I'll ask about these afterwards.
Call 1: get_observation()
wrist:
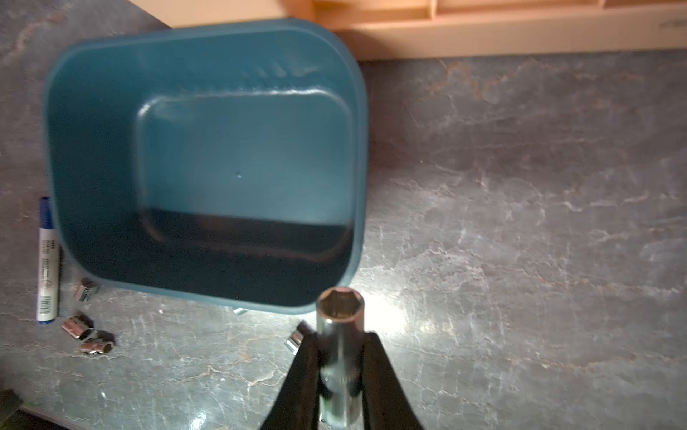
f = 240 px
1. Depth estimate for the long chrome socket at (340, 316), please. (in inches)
3.2
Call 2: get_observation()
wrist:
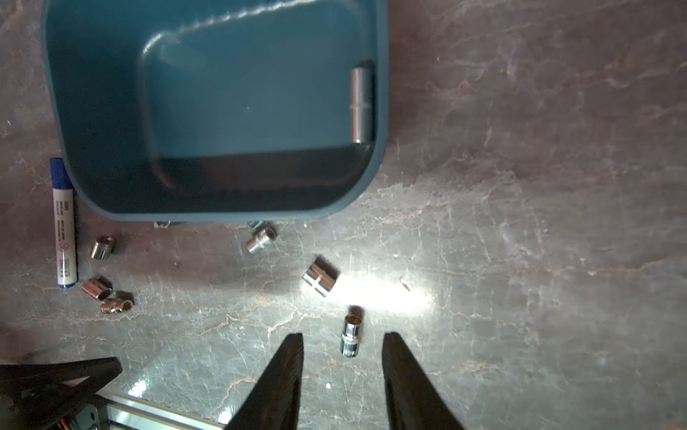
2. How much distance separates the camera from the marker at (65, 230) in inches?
10.9
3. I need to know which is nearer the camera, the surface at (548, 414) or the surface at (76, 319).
surface at (548, 414)
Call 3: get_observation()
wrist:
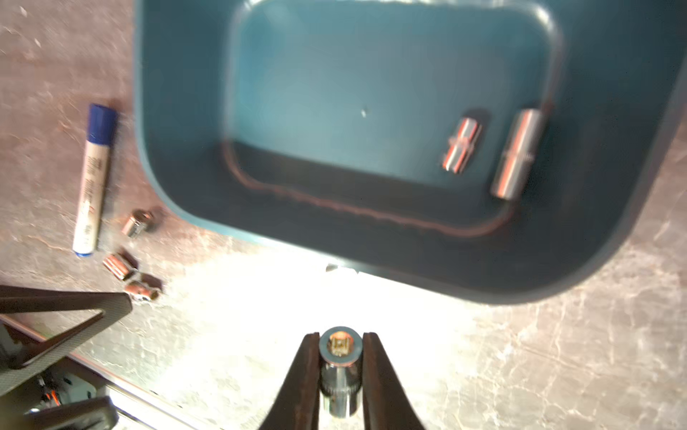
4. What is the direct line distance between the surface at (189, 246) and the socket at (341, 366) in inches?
8.2
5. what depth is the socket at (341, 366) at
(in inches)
3.1
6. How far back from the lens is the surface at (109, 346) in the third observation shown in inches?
10.9
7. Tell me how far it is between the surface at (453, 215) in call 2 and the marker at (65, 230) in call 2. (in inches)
16.3
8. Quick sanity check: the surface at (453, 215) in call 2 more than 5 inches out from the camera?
Yes.
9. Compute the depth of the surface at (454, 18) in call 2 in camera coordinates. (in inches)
6.6
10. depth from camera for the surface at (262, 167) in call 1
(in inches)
8.5
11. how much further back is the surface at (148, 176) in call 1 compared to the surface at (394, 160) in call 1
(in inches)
1.8
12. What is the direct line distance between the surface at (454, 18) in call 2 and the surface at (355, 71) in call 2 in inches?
3.0
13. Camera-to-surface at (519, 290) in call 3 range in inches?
4.3
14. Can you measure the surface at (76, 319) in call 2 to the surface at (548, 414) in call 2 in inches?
20.4
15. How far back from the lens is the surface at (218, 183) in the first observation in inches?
8.9
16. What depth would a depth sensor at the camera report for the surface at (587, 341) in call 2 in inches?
7.0
